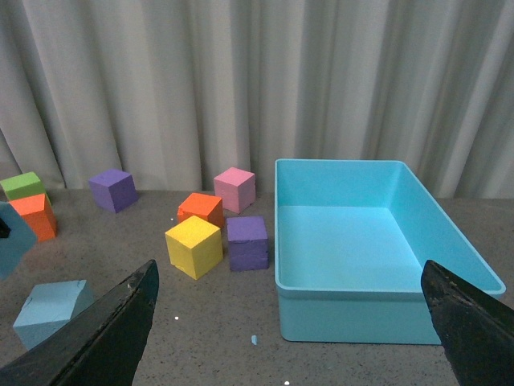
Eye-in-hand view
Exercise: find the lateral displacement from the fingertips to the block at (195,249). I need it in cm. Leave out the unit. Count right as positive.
-9.6

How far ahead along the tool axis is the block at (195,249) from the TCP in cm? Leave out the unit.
27.7

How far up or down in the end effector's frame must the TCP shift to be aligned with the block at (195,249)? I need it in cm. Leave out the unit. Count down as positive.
22.0

